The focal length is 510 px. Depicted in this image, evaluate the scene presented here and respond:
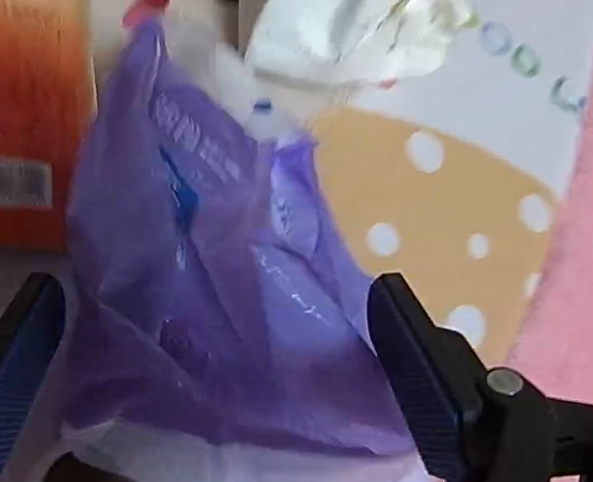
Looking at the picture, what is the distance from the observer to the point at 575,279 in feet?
1.223

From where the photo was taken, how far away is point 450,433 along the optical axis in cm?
7.9

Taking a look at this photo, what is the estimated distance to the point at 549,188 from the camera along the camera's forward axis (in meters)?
0.217

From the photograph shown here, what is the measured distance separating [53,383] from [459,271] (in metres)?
0.151

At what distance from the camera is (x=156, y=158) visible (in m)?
0.118

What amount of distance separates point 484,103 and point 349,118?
7.2cm

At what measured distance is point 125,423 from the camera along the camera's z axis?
0.396 ft

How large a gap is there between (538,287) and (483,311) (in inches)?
7.93

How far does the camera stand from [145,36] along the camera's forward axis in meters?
0.136

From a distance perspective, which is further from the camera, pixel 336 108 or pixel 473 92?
pixel 473 92

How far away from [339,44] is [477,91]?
88 millimetres

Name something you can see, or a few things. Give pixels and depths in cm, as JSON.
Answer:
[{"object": "purple plastic bag", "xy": [222, 281], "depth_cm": 11.1}, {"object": "cartoon sheet", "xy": [439, 199], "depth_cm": 19.9}]

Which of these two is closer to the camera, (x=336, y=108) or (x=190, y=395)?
(x=190, y=395)

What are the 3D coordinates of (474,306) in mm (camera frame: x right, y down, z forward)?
(70, 27, 191)

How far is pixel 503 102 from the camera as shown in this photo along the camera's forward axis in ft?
0.736

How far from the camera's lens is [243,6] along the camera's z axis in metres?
0.175

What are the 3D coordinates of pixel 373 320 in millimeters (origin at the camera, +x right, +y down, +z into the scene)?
(17, 18, 112)

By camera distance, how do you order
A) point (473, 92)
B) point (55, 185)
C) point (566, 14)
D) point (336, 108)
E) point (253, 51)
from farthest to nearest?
1. point (566, 14)
2. point (473, 92)
3. point (336, 108)
4. point (253, 51)
5. point (55, 185)
